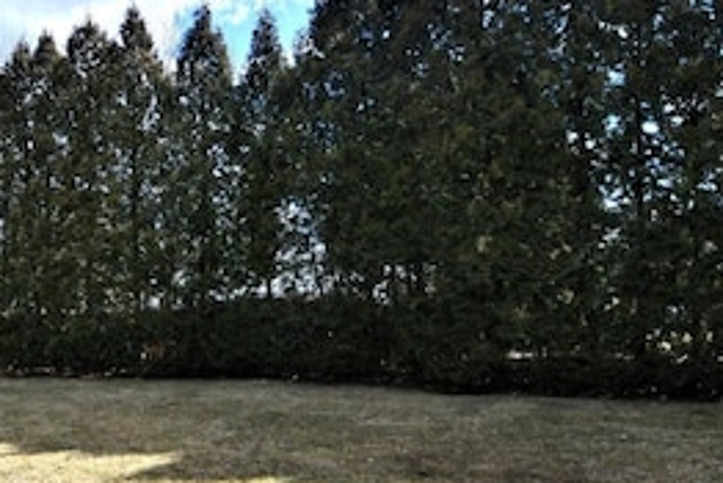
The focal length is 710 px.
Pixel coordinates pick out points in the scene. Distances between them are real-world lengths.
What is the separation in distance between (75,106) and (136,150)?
177cm

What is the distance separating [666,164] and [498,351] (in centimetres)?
268

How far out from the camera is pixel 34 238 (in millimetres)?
11961

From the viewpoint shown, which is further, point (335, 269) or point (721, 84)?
point (335, 269)

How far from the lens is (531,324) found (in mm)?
9179

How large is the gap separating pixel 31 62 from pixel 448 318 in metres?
9.60

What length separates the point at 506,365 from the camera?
9.43m

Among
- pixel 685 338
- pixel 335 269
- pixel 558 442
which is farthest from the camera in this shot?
pixel 335 269

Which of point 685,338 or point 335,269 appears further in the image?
point 335,269

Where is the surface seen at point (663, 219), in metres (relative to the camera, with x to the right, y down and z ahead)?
(3.02, -0.17, 8.85)

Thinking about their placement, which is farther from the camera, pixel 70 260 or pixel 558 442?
pixel 70 260

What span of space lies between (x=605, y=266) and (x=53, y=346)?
8.44 meters

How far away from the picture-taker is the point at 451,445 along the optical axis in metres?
6.17

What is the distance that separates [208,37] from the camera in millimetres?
12784

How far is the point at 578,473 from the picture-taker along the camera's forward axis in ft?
17.7

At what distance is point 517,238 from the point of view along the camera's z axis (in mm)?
9354

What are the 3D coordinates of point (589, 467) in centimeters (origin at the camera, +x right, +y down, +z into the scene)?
(151, 163, 554)

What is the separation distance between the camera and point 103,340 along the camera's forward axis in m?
11.3

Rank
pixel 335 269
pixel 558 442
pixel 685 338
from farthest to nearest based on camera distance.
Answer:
pixel 335 269
pixel 685 338
pixel 558 442

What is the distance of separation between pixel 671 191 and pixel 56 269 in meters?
8.98

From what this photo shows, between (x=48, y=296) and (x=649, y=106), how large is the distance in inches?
362

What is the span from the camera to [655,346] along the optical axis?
8.87 m

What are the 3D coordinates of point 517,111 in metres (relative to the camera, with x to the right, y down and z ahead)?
(1.67, -1.49, 9.46)
